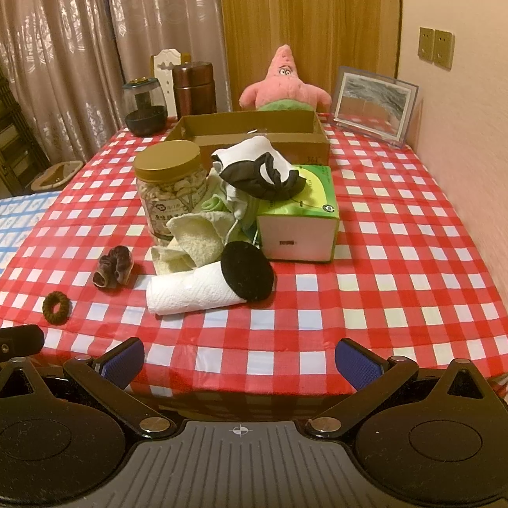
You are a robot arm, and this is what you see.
Question: What's the distance to the pink plush star at pixel [283, 83] from the camera position? Tell me briefly.
Answer: The pink plush star at pixel [283, 83] sits about 24.0 inches away.

Question: longest dimension the white paper roll at pixel [202, 288]
Tell me briefly.
Answer: close to 3.8 inches

Question: What's the grasp width for the white paper roll at pixel [202, 288]? Tell me briefly.
Answer: It measures about 1.9 inches.

